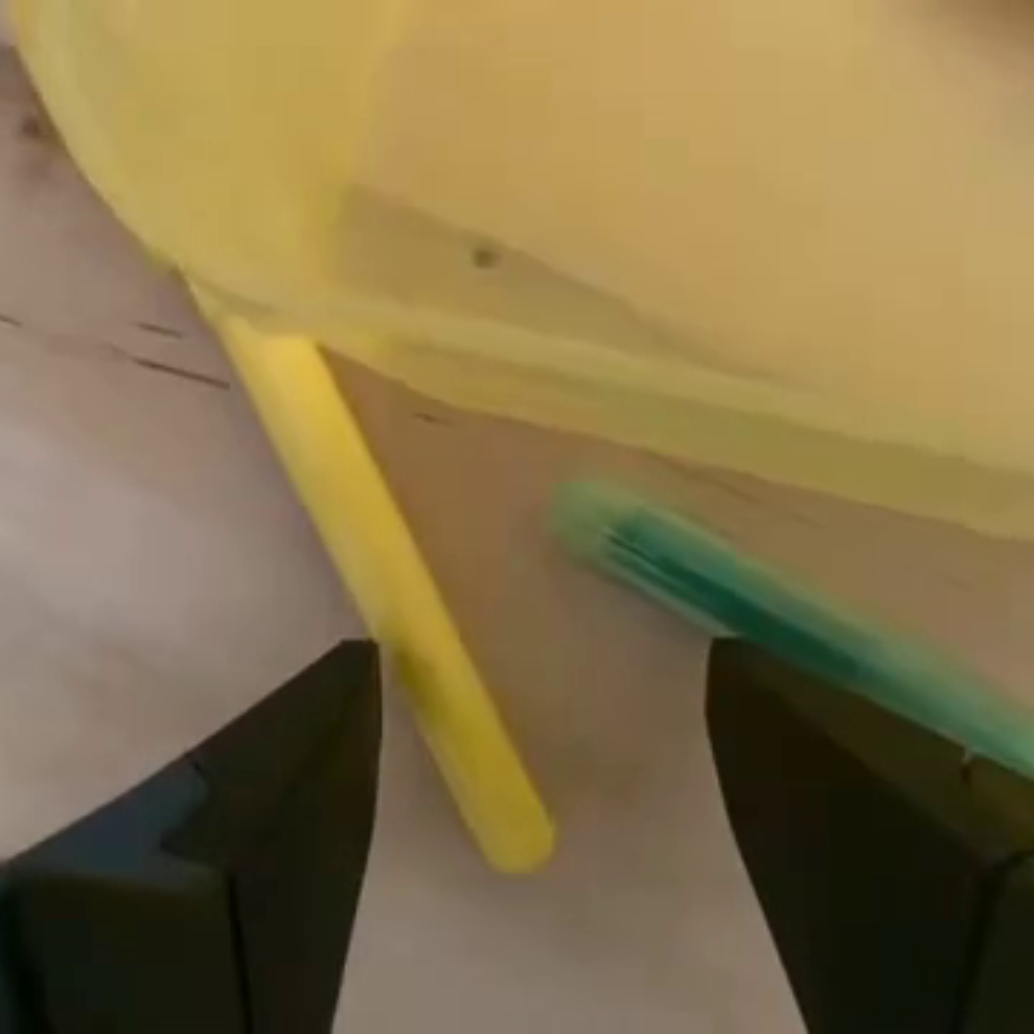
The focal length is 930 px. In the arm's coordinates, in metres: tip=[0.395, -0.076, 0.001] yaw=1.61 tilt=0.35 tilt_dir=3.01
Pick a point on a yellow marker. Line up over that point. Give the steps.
Yellow marker: at (383, 610)
Where the gripper would land: (538, 671)
Error right in the picture ≈ -0.020 m
Error up in the picture ≈ 0.009 m
Picture right, in the arm's axes = (cos(yaw), sin(yaw)) = (cos(1.61), sin(1.61)) = (-0.039, 0.999)
Picture up, in the arm's axes = (-sin(yaw), cos(yaw)) = (-0.999, -0.039)
Move = error right × picture right + error up × picture up = -0.020 × (-0.039, 0.999) + 0.009 × (-0.999, -0.039) = (-0.008, -0.020) m
New position = tip + move = (0.395, -0.076) + (-0.008, -0.020) = (0.387, -0.096) m
Distance to move = √((-0.008)² + (-0.020)²) = 0.022 m
Lined up before moving (within 0.02 m)? 0.022 ≥ 0.02, so no
